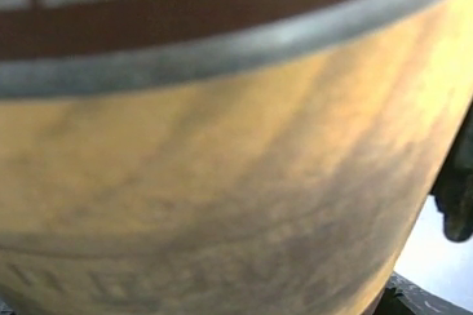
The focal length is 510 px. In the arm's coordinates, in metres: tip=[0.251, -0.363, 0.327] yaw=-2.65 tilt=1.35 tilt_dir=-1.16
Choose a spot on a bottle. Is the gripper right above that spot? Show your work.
Bottle: pixel (169, 103)
Spot straight below the gripper: (215, 258)
Offset right in the picture ≈ -0.041 m
Offset up in the picture ≈ -0.026 m (measured in the arm's xy plane; from this camera angle, the point appears above the landing spot)
Picture right, in the arm's axes = (cos(yaw), sin(yaw)) = (cos(-2.65), sin(-2.65)) = (-0.882, -0.472)
Picture up, in the arm's axes = (-sin(yaw), cos(yaw)) = (0.472, -0.882)
Move = offset right · picture right + offset up · picture up = -0.041 · (-0.882, -0.472) + (-0.026) · (0.472, -0.882) = (0.024, 0.042) m
Goal = tip + move = (0.251, -0.363) + (0.024, 0.042) = (0.275, -0.321) m
Length of the move = √(0.024² + 0.042²) = 0.048 m
Lined up (within 0.02 m)? 0.048 ≥ 0.02, so no
